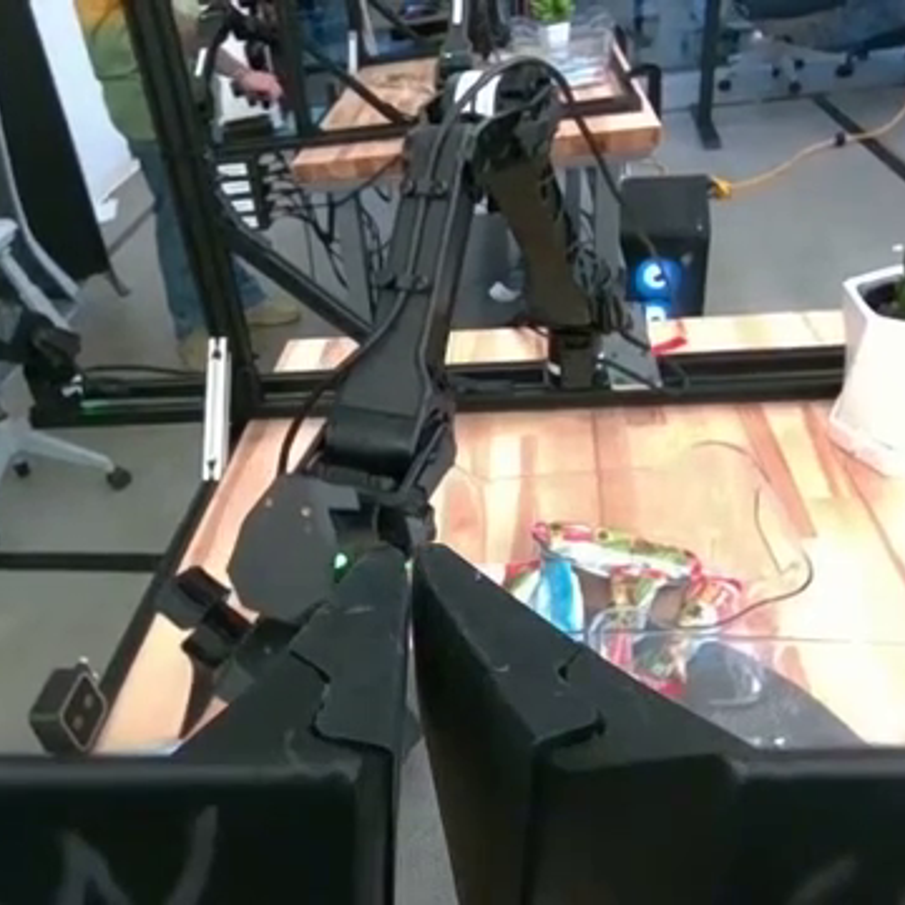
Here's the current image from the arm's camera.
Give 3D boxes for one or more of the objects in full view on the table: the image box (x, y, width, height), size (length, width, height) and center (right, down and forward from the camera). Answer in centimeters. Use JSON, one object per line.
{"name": "colorful snack wrapper", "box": [533, 523, 168, 55], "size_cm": [12.3, 3.4, 4.1], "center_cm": [12.6, 8.5, 66.0]}

